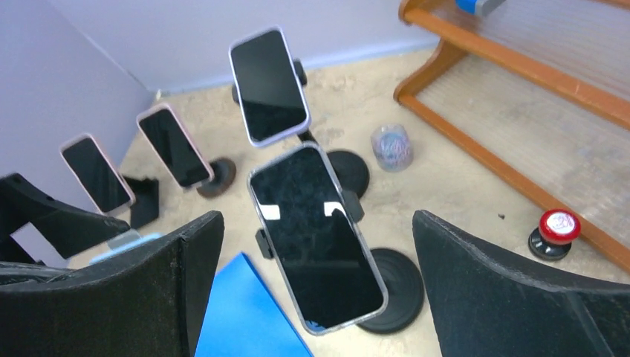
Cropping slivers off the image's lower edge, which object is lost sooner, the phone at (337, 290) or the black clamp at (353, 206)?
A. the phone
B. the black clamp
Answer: A
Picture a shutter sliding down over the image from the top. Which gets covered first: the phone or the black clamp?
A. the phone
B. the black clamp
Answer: B
